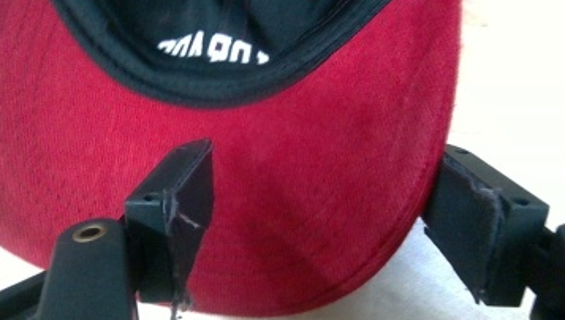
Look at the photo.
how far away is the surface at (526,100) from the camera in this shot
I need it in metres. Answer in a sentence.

The camera is 0.160 m from the surface at (526,100).

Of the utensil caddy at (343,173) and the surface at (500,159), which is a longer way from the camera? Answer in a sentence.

There isn't a utensil caddy in this view.

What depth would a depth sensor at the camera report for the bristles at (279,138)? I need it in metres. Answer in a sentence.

I can't see the bristles here.

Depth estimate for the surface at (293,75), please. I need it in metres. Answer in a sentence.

That's 0.126 m.

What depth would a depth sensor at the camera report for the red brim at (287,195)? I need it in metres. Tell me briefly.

Around 0.117 m.

